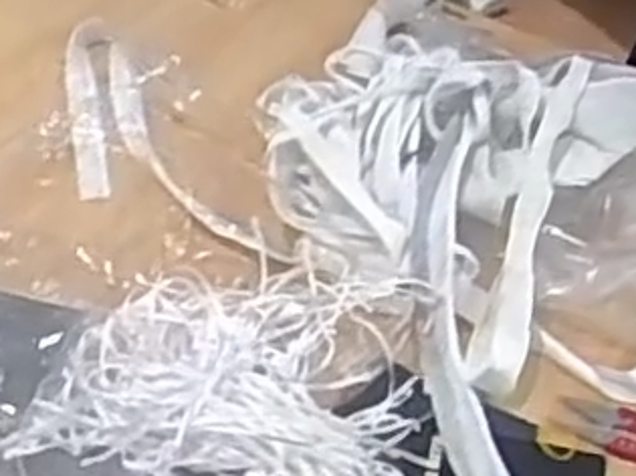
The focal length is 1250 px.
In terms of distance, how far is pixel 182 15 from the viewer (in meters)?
0.85

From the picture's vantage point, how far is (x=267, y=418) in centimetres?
60.5

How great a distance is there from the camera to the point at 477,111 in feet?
2.34

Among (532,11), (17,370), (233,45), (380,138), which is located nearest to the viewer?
(17,370)

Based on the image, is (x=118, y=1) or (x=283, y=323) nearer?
(x=283, y=323)

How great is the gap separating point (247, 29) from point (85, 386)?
311 mm

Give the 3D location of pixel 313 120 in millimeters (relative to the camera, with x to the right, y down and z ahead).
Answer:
(-2, -67, 710)

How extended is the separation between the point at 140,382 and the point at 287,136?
0.553 feet

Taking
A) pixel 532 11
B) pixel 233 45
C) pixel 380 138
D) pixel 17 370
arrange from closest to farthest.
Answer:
pixel 17 370 → pixel 380 138 → pixel 233 45 → pixel 532 11

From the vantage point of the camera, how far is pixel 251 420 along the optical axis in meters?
0.60

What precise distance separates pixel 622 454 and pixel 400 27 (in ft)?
1.09

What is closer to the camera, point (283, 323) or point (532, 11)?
point (283, 323)

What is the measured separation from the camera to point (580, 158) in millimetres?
717

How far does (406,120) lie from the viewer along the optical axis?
0.72 m

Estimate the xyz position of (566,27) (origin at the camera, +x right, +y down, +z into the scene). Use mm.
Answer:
(183, -156, 934)

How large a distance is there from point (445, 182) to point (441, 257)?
0.05 metres

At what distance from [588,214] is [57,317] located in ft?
0.98

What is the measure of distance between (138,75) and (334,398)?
20.6 centimetres

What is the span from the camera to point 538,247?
67.4 cm

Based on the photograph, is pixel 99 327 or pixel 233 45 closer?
pixel 99 327

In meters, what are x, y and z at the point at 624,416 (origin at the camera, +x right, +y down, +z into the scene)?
(0.158, 0.092, 0.646)

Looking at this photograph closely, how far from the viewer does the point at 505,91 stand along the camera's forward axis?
29.35 inches

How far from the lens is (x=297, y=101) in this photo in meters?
0.72
